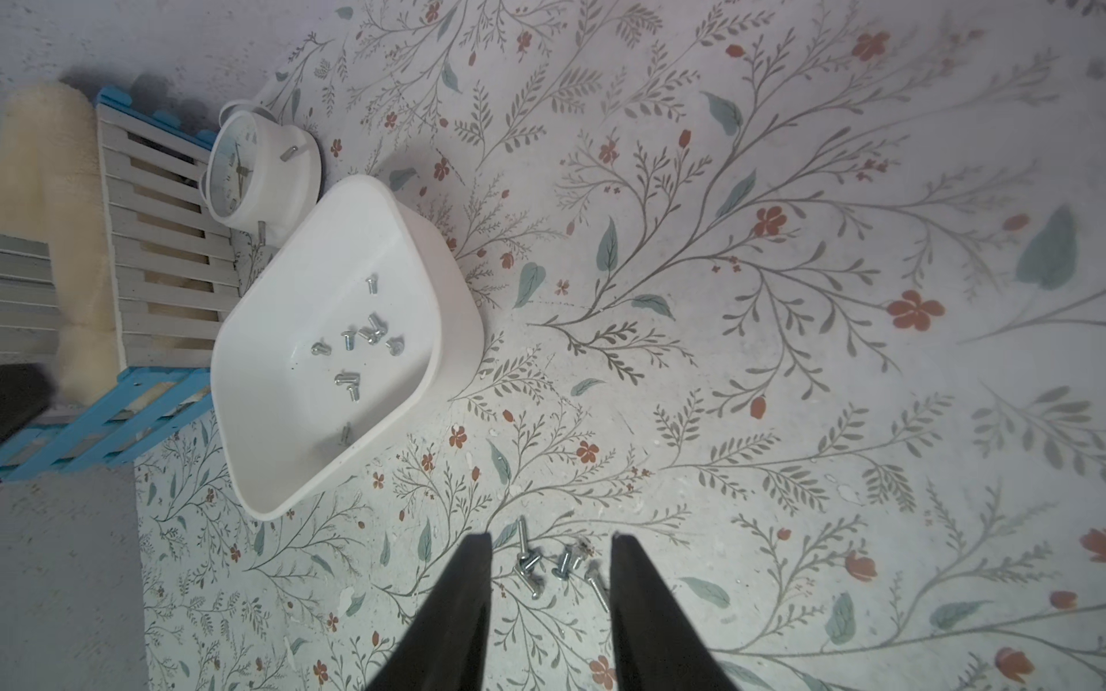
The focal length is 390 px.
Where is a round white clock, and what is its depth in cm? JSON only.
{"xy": [259, 183], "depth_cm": 34.2}
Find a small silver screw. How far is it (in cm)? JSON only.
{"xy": [562, 567], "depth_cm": 24.7}
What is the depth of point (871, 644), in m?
0.182
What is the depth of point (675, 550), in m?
0.223
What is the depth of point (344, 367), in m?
0.353
